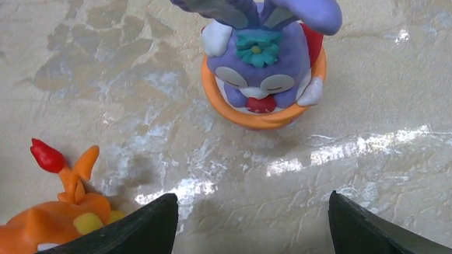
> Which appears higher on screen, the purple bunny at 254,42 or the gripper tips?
the purple bunny at 254,42
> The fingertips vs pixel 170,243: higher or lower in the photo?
higher
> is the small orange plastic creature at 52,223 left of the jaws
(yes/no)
yes
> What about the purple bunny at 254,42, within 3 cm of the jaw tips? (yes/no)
no
